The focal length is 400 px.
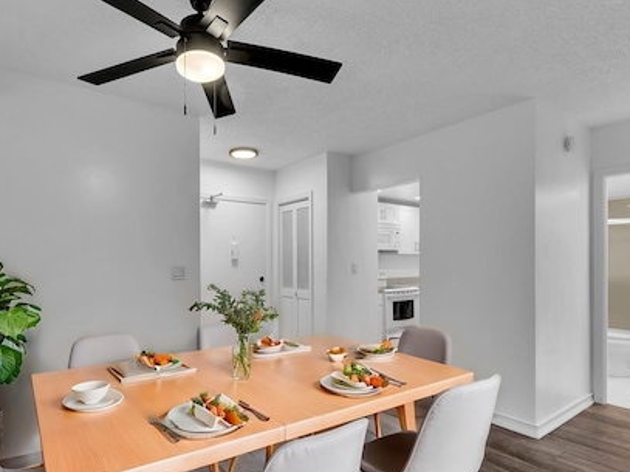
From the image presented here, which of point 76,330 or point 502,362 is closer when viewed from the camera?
point 76,330

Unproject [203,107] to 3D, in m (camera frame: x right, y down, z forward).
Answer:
(-0.89, -0.98, 3.06)

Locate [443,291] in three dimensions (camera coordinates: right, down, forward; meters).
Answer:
(1.09, 0.51, 3.64)

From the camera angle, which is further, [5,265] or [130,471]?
[5,265]

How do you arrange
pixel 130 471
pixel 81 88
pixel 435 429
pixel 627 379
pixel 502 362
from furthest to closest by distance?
pixel 627 379 > pixel 502 362 > pixel 81 88 > pixel 435 429 > pixel 130 471

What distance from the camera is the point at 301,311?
4.77 metres

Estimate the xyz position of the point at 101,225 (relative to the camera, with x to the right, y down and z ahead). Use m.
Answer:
(-1.53, -0.07, 2.65)

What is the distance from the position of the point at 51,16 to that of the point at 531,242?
10.8ft

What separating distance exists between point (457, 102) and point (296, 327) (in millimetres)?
2957

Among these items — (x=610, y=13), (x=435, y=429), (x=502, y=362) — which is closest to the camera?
(x=435, y=429)

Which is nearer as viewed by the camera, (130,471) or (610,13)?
(130,471)

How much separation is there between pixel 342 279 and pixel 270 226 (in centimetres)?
130

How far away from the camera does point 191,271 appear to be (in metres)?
3.06

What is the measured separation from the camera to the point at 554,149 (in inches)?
133

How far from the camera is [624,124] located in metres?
3.77

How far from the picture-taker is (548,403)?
10.4 ft

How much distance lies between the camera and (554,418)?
322cm

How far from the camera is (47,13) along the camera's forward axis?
1.86m

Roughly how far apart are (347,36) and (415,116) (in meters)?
1.42

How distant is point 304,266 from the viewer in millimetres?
4800

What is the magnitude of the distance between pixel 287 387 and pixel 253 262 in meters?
3.52

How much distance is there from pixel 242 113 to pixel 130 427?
2.64 meters

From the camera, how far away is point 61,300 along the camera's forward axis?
7.99ft
